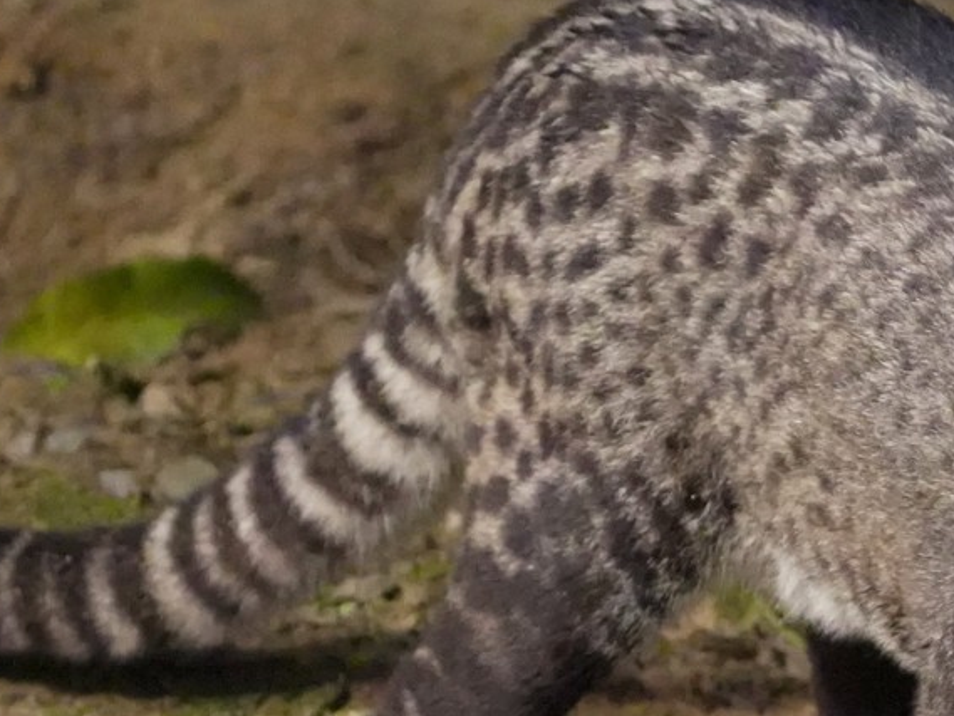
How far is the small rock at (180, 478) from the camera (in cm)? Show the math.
Edges: (151, 492), (211, 461)
Real span ≈ 16.4 cm
Apparent span = sqrt((211 - 151)^2 + (492 - 461)^2) = 68 px
Focal length ≈ 3110 px
Depth = focal length * real span / apparent span = 3110 * 16.4 / 68 = 750.1 cm
